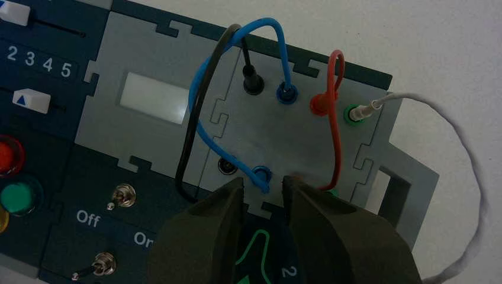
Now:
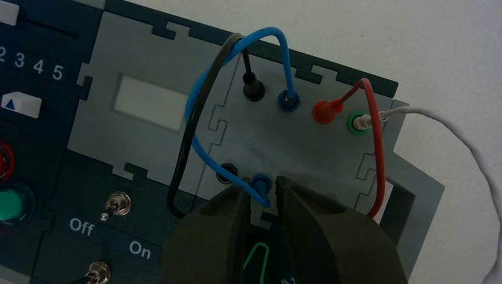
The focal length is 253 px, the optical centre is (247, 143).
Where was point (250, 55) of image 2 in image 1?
[250, 51]
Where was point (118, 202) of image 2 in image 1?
[124, 194]
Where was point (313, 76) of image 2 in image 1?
[310, 70]
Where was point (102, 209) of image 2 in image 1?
[108, 200]
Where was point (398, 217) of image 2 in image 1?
[395, 206]
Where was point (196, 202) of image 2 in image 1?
[199, 193]
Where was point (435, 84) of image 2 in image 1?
[431, 80]
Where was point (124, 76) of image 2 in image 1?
[129, 72]
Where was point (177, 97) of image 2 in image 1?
[180, 92]
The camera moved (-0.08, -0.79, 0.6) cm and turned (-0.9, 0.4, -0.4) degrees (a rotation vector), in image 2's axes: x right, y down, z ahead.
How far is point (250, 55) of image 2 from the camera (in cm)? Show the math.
Match in image 1: (250, 51)
Lens distortion: small
With the camera's turn undone = (250, 51) rotated by (0.9, -0.4, 0.4) degrees = (249, 46)
Parallax in y = 46 - 55 = -9 px, too small to triangulate
Depth by eye ≈ 15.9 cm
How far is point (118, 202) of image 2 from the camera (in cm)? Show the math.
Match in image 1: (124, 194)
Lens distortion: small
With the camera's turn undone = (124, 194) rotated by (0.9, -0.4, 0.4) degrees = (122, 189)
Parallax in y = 189 - 202 = -13 px
Pixels from centre = 189 - 143 = 46 px
Depth = (focal length * move down - pixels from centre * move ahead) / parallax = (253 * (-0.79) - 46 * 0.6) / (-13) = (-199.87 - 27.6) / (-13) = -227.47 / (-13) = 17.5 cm
